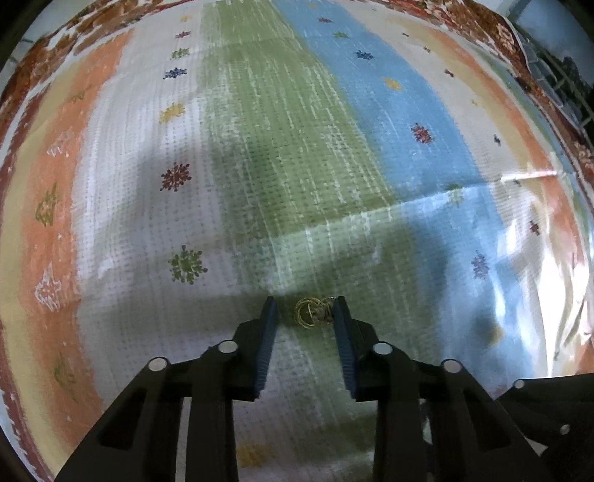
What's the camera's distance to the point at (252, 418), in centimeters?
The depth is 9.9 cm.
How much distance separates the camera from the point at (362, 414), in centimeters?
That's 10.7 cm.
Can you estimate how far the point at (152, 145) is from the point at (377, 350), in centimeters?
It's about 17.8 cm.
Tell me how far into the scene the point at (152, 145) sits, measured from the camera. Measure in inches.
Somewhere near 5.2 in.
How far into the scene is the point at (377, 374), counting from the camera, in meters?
About 0.066 m.
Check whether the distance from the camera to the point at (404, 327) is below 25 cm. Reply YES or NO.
YES
